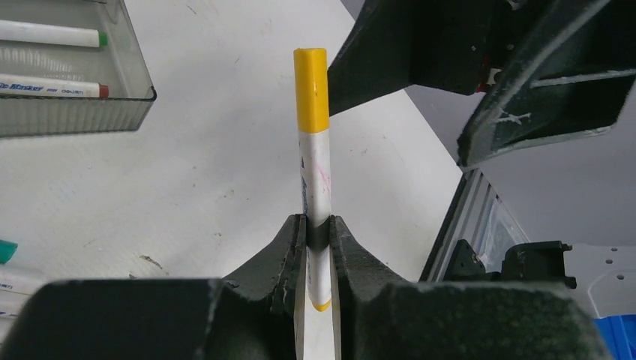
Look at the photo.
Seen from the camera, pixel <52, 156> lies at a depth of 224 millimetres.
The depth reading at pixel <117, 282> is 34 millimetres.
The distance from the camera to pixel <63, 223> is 214 millimetres.
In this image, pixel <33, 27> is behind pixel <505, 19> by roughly 63 millimetres.
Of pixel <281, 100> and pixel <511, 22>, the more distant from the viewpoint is pixel <281, 100>.
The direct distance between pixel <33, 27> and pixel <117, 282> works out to 296 millimetres.
